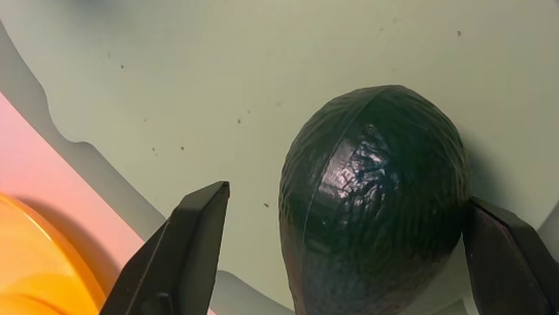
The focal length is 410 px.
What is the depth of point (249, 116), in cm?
17.6
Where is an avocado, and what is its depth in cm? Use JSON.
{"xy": [373, 195], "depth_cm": 9.7}
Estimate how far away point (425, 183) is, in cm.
10.0
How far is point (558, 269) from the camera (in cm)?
8.6
